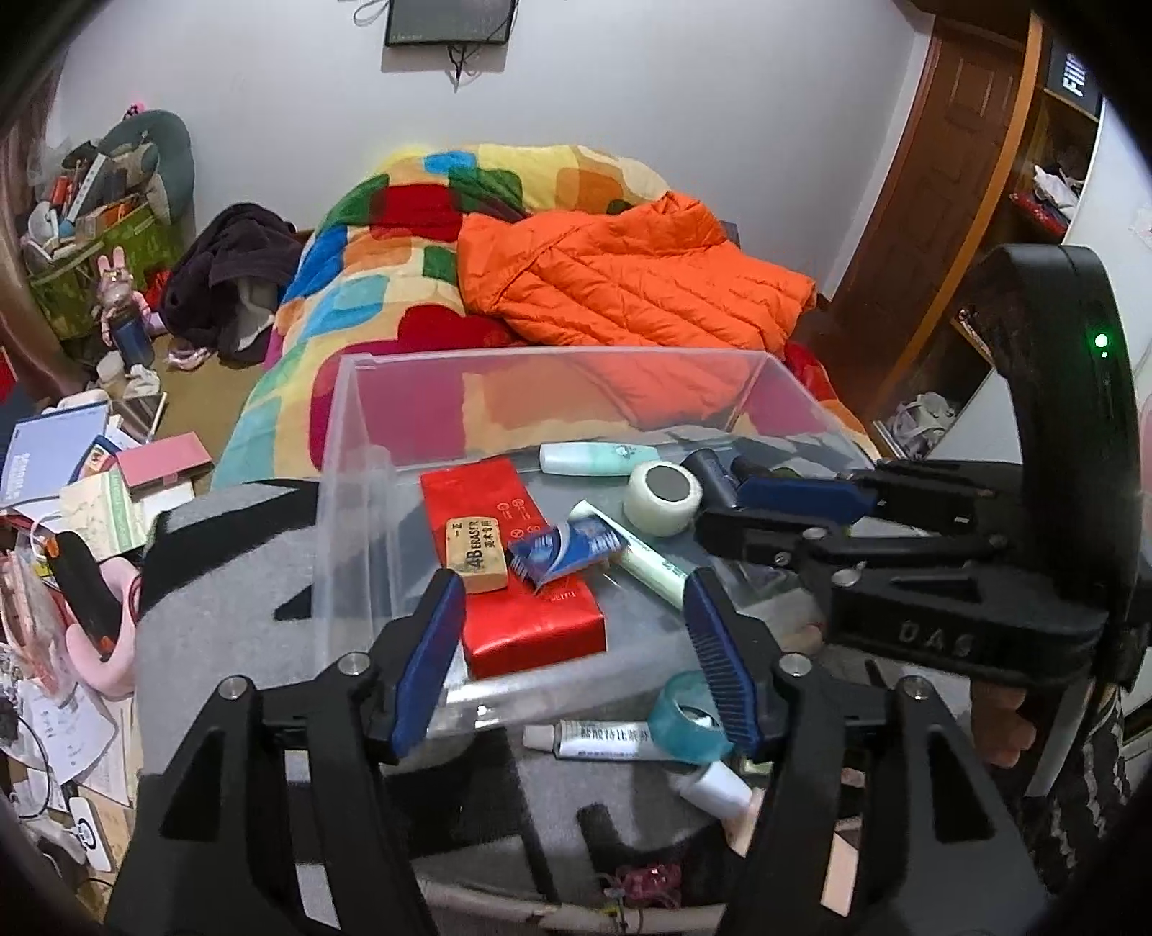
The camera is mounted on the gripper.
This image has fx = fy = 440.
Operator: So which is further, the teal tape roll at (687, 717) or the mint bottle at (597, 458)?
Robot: The mint bottle
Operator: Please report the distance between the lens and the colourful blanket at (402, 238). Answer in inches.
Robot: Approx. 23.3 in
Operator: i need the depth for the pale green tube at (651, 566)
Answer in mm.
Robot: Approx. 206 mm
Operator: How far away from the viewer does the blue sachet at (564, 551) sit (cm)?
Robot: Approx. 18.5 cm
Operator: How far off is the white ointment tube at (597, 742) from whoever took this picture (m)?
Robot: Approx. 0.145 m
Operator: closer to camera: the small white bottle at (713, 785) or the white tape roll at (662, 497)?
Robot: The small white bottle
